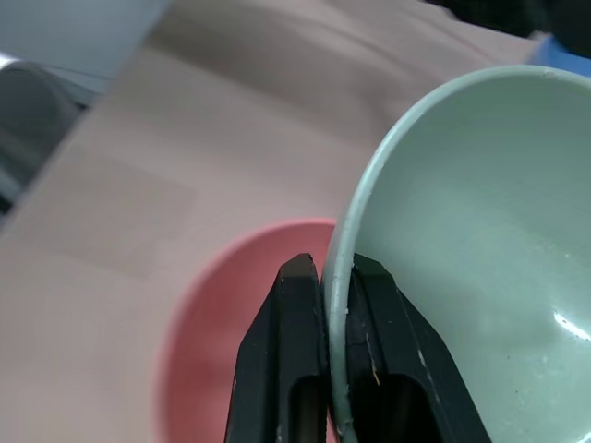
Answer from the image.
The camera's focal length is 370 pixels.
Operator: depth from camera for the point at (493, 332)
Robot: 4.9 in.
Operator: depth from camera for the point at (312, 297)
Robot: 2.7 in.
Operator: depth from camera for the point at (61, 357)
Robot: 6.5 in.
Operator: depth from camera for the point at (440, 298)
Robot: 4.7 in.
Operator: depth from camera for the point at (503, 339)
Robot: 4.9 in.
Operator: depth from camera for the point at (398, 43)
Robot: 12.6 in.
